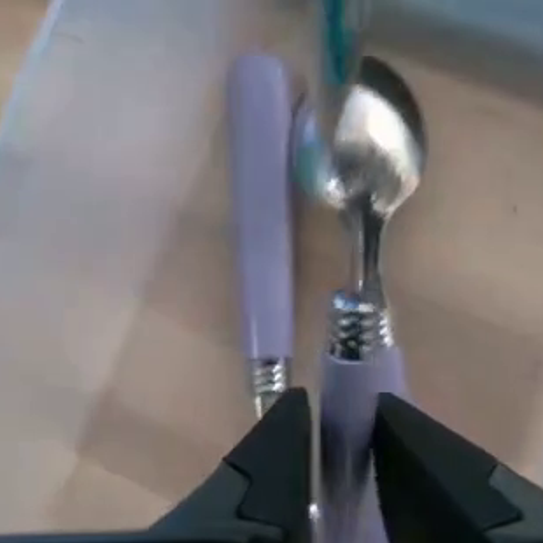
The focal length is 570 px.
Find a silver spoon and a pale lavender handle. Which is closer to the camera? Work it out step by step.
Silver spoon: at (365, 177), depth ≈ 13.1 cm
Pale lavender handle: at (260, 93), depth ≈ 15.8 cm
Comparison: 13.1 < 15.8
Answer: silver spoon
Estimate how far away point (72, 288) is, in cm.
16.2
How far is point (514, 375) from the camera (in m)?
0.146
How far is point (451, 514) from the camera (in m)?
0.067
